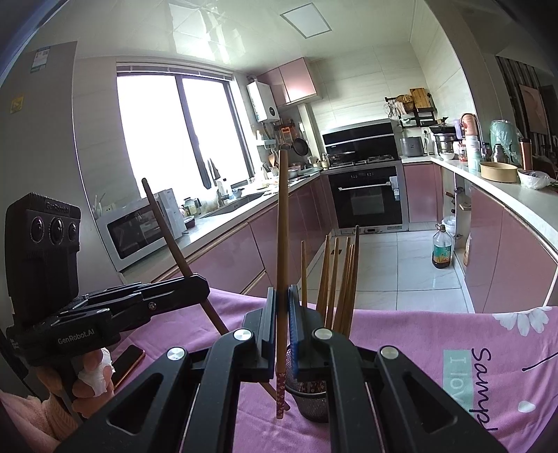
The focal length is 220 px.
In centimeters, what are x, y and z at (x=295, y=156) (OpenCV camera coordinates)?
(19.6, -105.5, 254.1)

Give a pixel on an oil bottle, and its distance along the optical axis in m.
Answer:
[442, 247], 1.251 m

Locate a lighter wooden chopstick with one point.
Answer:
[281,227]

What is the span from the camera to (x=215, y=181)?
5.043 feet

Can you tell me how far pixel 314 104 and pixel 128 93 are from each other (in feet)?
6.99

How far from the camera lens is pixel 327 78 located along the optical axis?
2044mm

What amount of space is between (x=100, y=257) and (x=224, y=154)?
176.9 centimetres

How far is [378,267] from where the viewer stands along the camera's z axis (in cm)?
161.9

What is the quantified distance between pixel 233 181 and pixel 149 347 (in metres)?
1.89

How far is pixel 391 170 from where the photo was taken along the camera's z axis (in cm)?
180.8

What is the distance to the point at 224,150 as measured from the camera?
1.94m

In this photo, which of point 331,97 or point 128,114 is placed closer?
point 128,114

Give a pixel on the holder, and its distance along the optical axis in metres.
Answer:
[312, 397], 0.152 metres

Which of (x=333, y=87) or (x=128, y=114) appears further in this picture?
(x=333, y=87)

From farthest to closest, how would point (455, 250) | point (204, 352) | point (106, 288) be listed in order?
point (455, 250) → point (106, 288) → point (204, 352)

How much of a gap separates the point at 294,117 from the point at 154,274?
2.56 meters

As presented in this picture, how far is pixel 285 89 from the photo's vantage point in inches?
83.19

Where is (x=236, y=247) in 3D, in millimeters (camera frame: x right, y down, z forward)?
(-212, 33, 1034)

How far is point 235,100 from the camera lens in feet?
6.47

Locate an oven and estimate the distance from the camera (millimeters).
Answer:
(366, 199), 2066 millimeters

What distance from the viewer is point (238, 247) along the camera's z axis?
1.04 metres

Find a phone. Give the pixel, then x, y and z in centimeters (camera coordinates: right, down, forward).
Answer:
(127, 359), at (-34.5, 26.8, 33.5)
